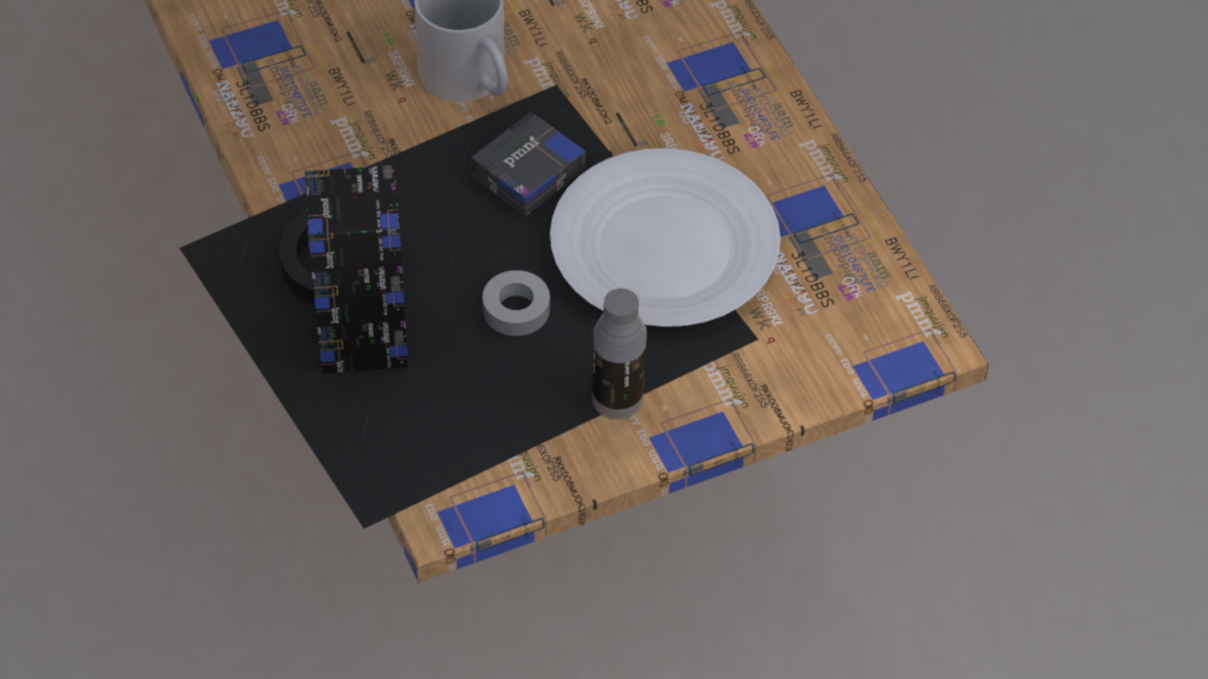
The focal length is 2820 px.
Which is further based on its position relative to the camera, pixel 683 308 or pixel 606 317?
pixel 683 308

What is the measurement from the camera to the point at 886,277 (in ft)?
8.554

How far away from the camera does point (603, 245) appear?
8.589ft

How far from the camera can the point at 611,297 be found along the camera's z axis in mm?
2408

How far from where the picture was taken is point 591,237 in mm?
2620

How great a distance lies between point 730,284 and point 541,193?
0.202 m

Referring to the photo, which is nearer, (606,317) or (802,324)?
(606,317)

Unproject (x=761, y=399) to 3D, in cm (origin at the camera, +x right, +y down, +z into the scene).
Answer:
(14.1, 5.4, 252.0)

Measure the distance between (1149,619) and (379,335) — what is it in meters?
1.071

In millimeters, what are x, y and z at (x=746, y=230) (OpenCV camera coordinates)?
(133, -101, 2624)

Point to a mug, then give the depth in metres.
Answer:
(461,48), 2.670 metres

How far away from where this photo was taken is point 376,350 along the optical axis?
2507 millimetres

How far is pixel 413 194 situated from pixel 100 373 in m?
0.785

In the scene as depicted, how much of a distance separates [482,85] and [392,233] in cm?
37.2

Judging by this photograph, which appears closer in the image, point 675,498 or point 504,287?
point 504,287

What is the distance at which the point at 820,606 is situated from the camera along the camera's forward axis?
312.6 cm

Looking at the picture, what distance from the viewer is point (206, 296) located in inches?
132.82

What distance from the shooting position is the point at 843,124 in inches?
140.12
